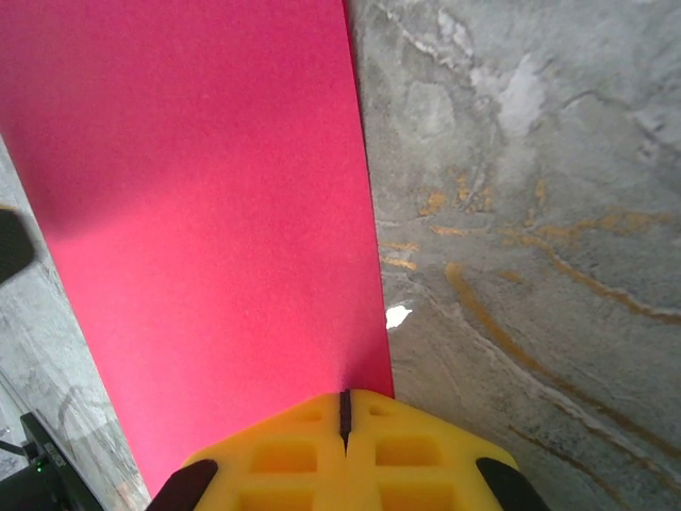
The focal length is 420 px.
Q: Depth to the surface at (x=592, y=247), please. Use centimeters. Round it. Just the number.
A: 5
Q: For this image, determine the depth of the surface at (x=555, y=452). Use centimeters. Round it. Just the number.
A: 7
Q: Is it the surface at (x=145, y=98) or the surface at (x=572, y=363) that's farther from the camera?
A: surface at (x=145, y=98)
Q: For this image, determine the depth of the surface at (x=147, y=132). Use centimeters. Round it. Just the number.
A: 11
